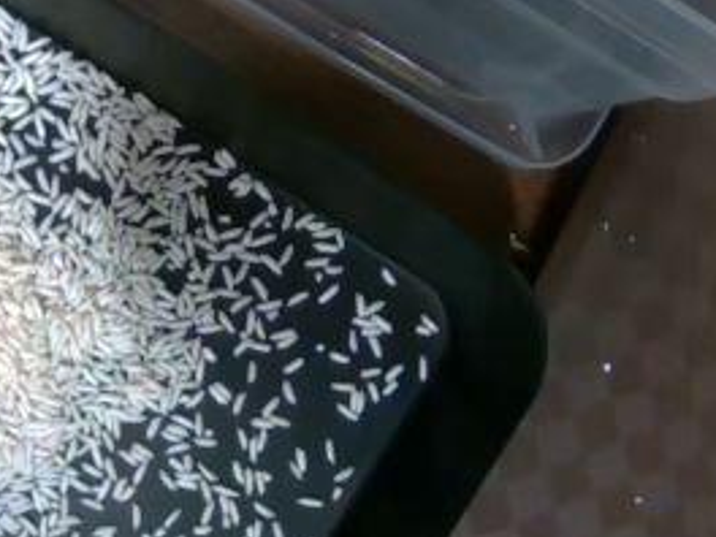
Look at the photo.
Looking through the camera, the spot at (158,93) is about 22.4 cm away.
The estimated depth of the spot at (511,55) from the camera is 20.7 cm.
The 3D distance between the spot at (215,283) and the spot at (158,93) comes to 5.1 cm.
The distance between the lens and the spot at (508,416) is 22.3 cm.
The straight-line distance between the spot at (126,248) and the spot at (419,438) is 9.4 cm.
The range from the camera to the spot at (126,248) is 22.5 cm.
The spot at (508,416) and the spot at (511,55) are 8.7 cm apart.
